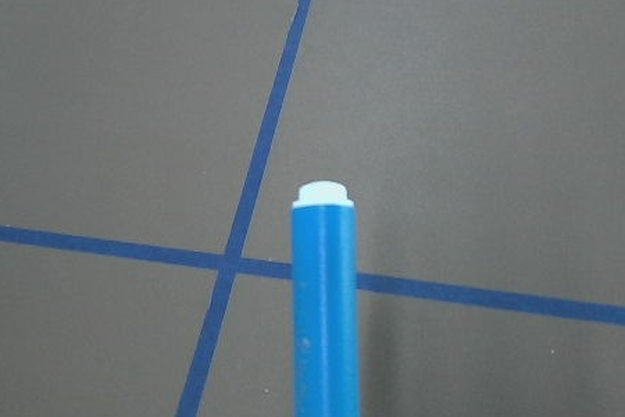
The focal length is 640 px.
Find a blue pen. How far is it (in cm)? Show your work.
Position in the image: (322, 214)
Edges: (295, 353), (357, 351)
Apparent size = √((357 - 295)² + (353 - 351)²) = 62 px
Physical size ≈ 1.4 cm
Distance = focal length · physical size / apparent size = 640 · 1.4 / 62 = 14.5 cm
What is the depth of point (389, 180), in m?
0.379
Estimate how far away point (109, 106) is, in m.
0.444
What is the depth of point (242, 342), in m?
0.334
